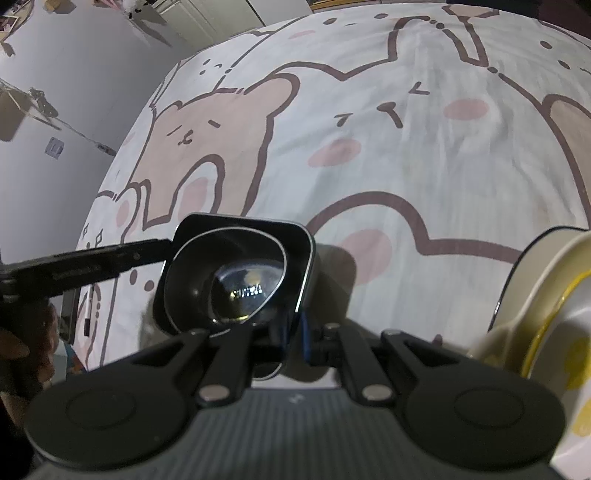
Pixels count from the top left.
1. Can you tell how far pixel (x=331, y=24) is from the camera, in centimetres? Answer in a sentence.
Pixel (x=331, y=24) sits about 33.1 centimetres away.
2. Can you tell how far pixel (x=239, y=84) is from the camera, in centimetres? Answer in a sentence.
Pixel (x=239, y=84) sits about 36.4 centimetres away.
3. Can you tell how far pixel (x=232, y=139) is from the camera, in centimetres? Answer in a sentence.
Pixel (x=232, y=139) sits about 31.7 centimetres away.
4. Can you tell how far pixel (x=316, y=79) is from the camera, in centimetres? Answer in a sentence.
Pixel (x=316, y=79) sits about 29.3 centimetres away.
5. Can you tell how far pixel (x=370, y=100) is from the camera, in centimetres? Answer in a sentence.
Pixel (x=370, y=100) sits about 24.7 centimetres away.
6. Can you tell how far pixel (x=458, y=164) is from the camera, in centimetres? Answer in a sentence.
Pixel (x=458, y=164) sits about 19.0 centimetres away.
7. How far from the camera would you say pixel (x=381, y=77) is, in centimetres? Tell me briefly.
Depth: 25.2 centimetres.
